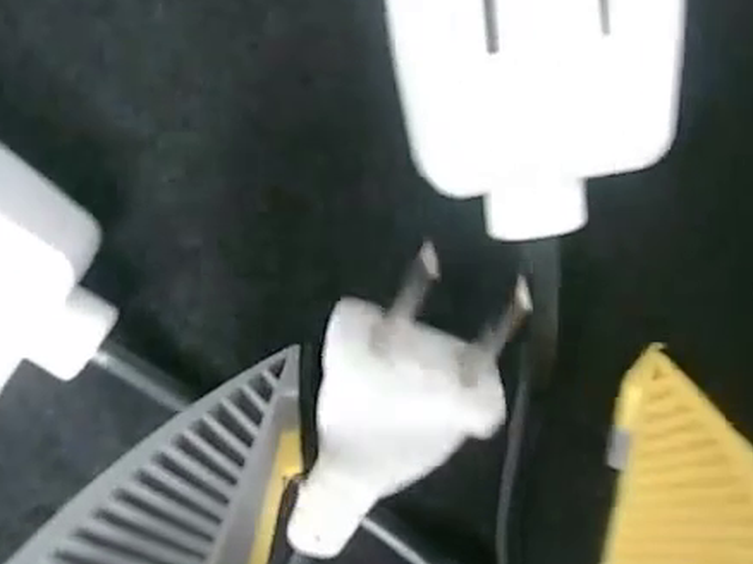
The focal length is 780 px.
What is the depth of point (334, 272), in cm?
11.1
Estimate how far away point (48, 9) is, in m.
0.10
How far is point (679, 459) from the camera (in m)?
0.10
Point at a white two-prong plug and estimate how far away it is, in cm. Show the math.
Location: (408, 389)
Edge pixels: (320, 388), (496, 429)
Size in the image = √((496 - 320)² + (429 - 388)²) = 181 px
Real size ≈ 2.3 cm
Distance from the camera = focal length × real size / size in the image = 780 × 2.3 / 181 = 9.9 cm
